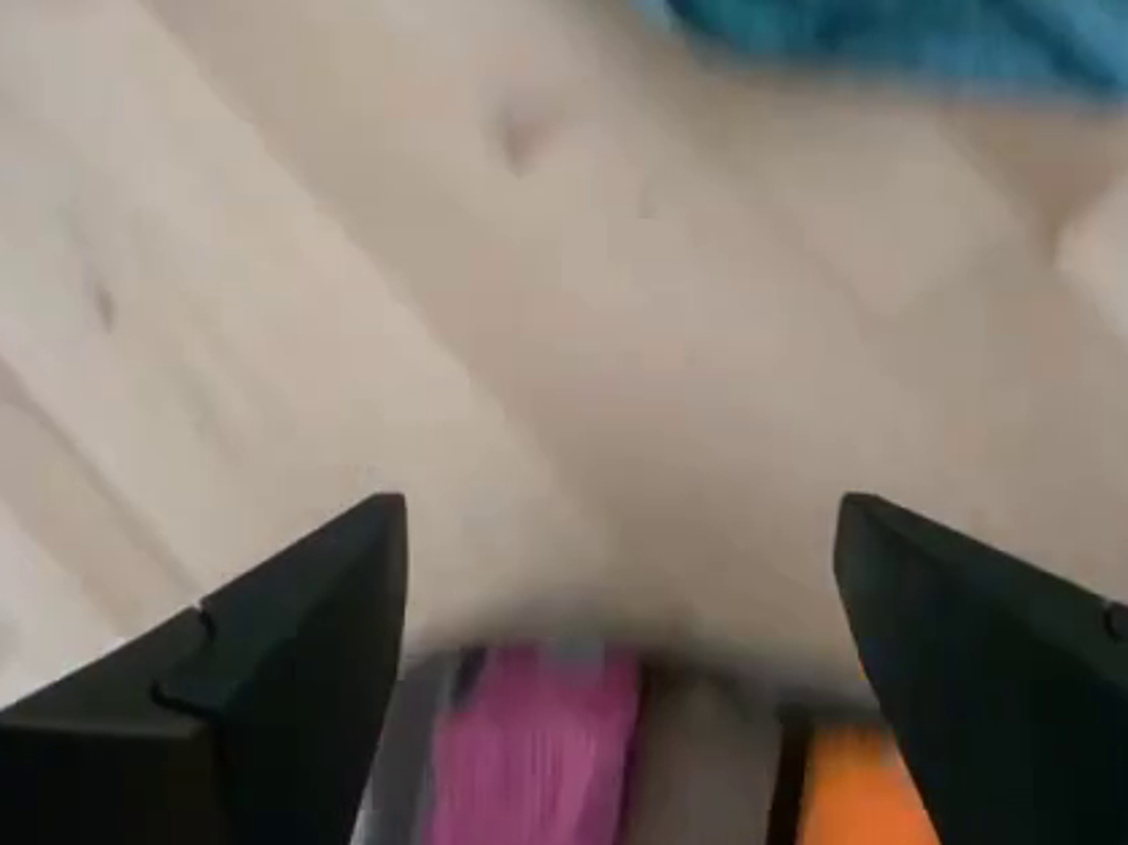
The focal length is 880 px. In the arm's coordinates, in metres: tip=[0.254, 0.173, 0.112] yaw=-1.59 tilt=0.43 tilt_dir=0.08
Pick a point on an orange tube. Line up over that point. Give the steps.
Orange tube: at (859, 789)
Spot straight below the gripper: (614, 486)
Error right in the image ~ 0.060 m
Error up in the image ~ -0.074 m
Image right, in the arm's axes = (cos(yaw), sin(yaw)) = (cos(-1.59), sin(-1.59)) = (-0.019, -1.000)
Image up, in the arm's axes = (-sin(yaw), cos(yaw)) = (1.000, -0.019)
Move = error right * image right + error up * image up = 0.060 * (-0.019, -1.000) + (-0.074) * (1.000, -0.019) = (-0.075, -0.059) m
Goal = tip + move = (0.254, 0.173) + (-0.075, -0.059) = (0.179, 0.114) m
Length of the move = sqrt((-0.075)**2 + (-0.059)**2) = 0.095 m
Lined up already (within 0.02 m)? 0.095 >= 0.02, so no
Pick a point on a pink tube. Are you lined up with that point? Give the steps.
Pink tube: at (543, 754)
Spot straight below the gripper: (614, 486)
Error right in the image ~ -0.018 m
Error up in the image ~ -0.065 m
Image right, in the arm's axes = (cos(yaw), sin(yaw)) = (cos(-1.59), sin(-1.59)) = (-0.019, -1.000)
Image up, in the arm's axes = (-sin(yaw), cos(yaw)) = (1.000, -0.019)
Move = error right * image right + error up * image up = -0.018 * (-0.019, -1.000) + (-0.065) * (1.000, -0.019) = (-0.065, 0.019) m
Goal = tip + move = (0.254, 0.173) + (-0.065, 0.019) = (0.189, 0.192) m
Length of the move = sqrt((-0.065)**2 + 0.019**2) = 0.068 m
Lined up (within 0.02 m)? 0.068 >= 0.02, so no
